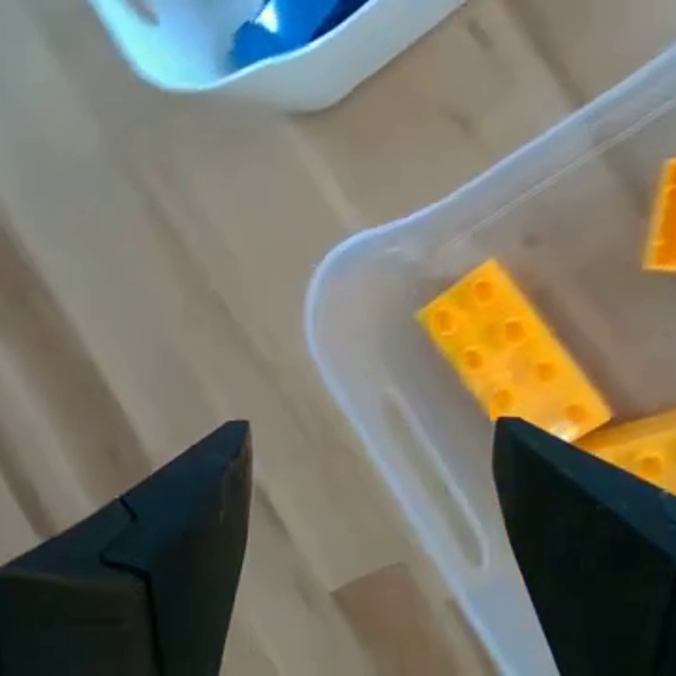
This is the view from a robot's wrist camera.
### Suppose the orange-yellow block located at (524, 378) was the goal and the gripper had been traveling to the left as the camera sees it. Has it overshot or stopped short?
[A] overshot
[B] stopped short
A

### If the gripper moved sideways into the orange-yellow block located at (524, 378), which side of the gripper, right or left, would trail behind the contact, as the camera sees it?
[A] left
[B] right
A

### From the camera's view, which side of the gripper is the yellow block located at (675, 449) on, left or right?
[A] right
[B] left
A

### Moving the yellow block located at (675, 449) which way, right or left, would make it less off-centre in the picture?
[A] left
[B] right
A

